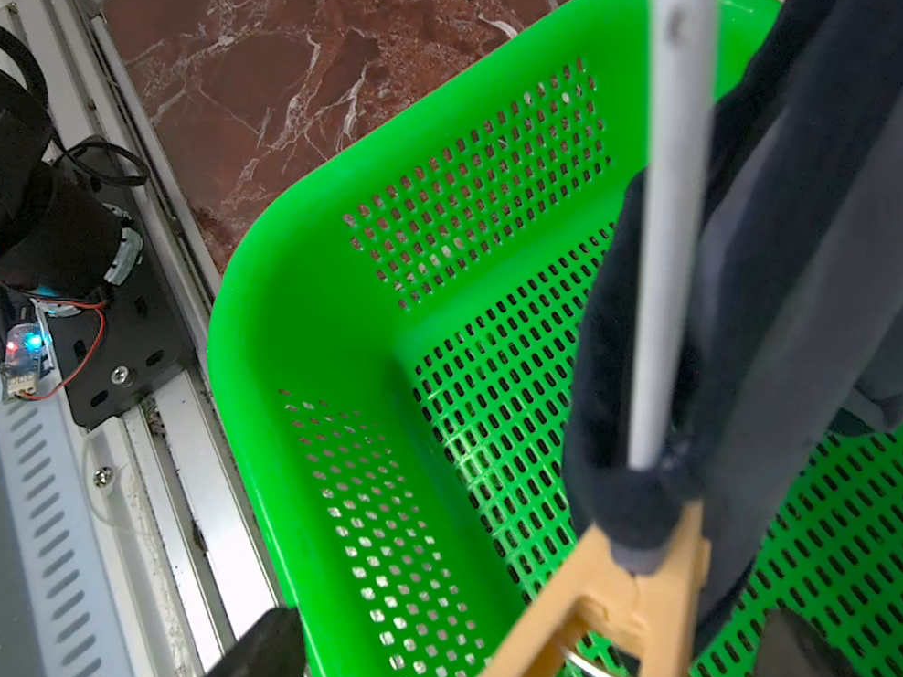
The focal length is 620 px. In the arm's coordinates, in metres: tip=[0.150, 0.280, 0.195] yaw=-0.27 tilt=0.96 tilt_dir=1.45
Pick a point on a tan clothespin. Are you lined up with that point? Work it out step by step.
Tan clothespin: at (640, 612)
Going straight down, the gripper lands at: (529, 635)
Error right in the image ≈ 0.018 m
Error up in the image ≈ 0.003 m
Image right, in the arm's axes = (cos(yaw), sin(yaw)) = (cos(-0.27), sin(-0.27)) = (0.964, -0.267)
Image up, in the arm's axes = (-sin(yaw), cos(yaw)) = (0.267, 0.964)
Move = error right * image right + error up * image up = 0.018 * (0.964, -0.267) + 0.003 * (0.267, 0.964) = (0.018, -0.002) m
New position = tip + move = (0.150, 0.280) + (0.018, -0.002) = (0.168, 0.278) m
Length of the move = sqrt(0.018^2 + (-0.002)^2) = 0.018 m
Lined up (within 0.02 m)? 0.018 < 0.02, so yes
